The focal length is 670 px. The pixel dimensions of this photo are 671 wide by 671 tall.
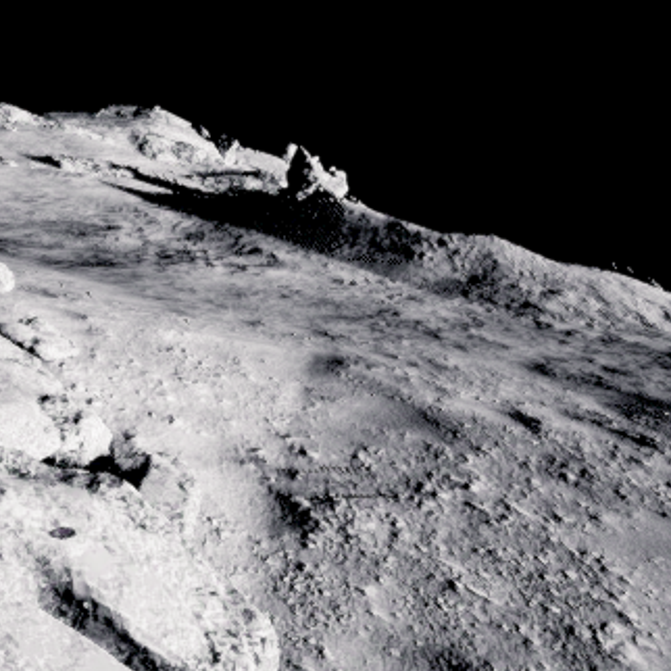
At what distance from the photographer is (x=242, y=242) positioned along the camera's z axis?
90.8ft

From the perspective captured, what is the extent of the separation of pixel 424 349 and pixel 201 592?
7.91m

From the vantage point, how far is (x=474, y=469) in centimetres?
495

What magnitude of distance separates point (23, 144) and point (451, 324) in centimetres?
3469

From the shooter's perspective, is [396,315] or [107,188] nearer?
[396,315]

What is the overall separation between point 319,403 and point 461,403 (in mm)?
1517

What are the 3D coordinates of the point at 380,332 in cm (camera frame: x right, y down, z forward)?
(68, -11, 1148)

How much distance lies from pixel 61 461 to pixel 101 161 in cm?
4363

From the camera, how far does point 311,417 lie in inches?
214

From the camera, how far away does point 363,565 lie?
3463 mm

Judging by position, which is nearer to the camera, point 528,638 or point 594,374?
point 528,638

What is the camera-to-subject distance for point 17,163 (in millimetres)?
33807

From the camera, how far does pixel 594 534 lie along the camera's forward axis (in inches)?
169

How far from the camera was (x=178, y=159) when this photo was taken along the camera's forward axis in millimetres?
50762

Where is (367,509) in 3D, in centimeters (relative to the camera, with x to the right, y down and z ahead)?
(15, 98, 406)

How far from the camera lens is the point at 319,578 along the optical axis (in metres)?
3.28

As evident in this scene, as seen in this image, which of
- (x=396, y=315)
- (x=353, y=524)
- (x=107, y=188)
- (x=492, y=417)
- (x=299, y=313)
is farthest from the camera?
(x=107, y=188)

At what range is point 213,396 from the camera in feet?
16.5

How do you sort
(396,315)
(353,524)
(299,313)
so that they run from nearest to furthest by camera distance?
1. (353,524)
2. (299,313)
3. (396,315)

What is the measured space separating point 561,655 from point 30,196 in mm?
29630

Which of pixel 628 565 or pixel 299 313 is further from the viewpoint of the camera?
pixel 299 313

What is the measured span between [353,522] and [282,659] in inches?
48.5

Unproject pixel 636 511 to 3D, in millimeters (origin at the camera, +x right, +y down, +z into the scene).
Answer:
(1855, 1074, 4726)
